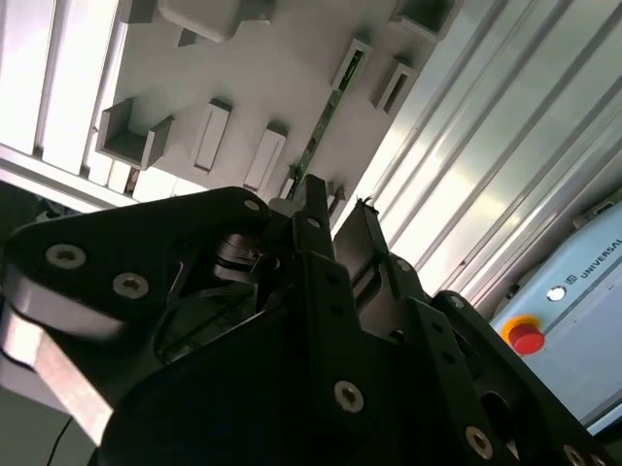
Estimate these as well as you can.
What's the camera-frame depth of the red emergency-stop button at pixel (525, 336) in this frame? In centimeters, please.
34.9 centimeters
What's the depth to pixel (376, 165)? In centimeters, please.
33.1 centimeters
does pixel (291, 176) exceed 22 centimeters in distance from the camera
yes
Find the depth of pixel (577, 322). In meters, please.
0.370 meters
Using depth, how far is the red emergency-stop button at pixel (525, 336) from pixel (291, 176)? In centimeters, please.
25.8 centimeters
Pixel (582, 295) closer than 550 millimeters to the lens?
yes
